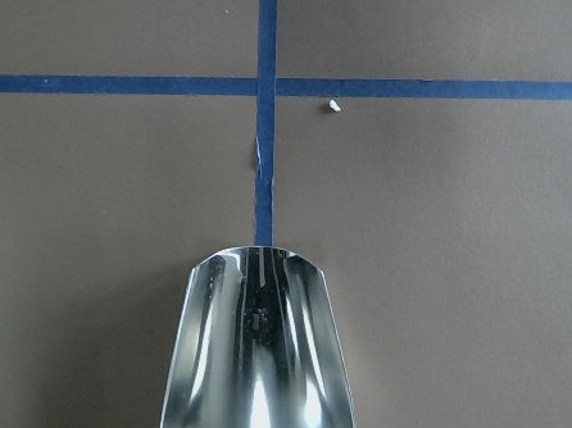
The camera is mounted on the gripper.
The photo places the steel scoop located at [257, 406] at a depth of 11.9 inches.
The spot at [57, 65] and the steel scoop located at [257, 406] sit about 8.6 inches from each other.
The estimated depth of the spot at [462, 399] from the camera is 13.0 inches.
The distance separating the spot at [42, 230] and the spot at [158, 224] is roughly 2.5 inches.
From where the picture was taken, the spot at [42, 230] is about 12.9 inches away.
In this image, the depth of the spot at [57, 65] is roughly 13.1 inches.
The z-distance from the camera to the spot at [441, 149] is 13.3 inches.
